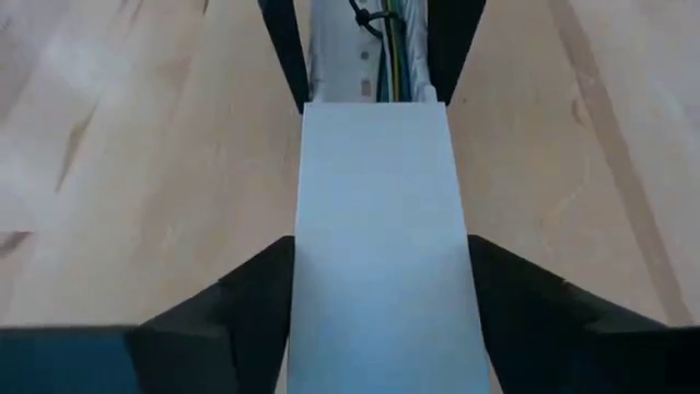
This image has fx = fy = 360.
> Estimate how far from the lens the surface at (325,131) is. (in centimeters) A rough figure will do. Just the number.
12
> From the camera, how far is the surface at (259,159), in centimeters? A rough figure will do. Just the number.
17
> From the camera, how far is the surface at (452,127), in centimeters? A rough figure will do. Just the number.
18
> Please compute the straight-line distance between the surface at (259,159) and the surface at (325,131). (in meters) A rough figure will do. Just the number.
0.07
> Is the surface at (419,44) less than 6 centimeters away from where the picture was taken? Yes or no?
No.
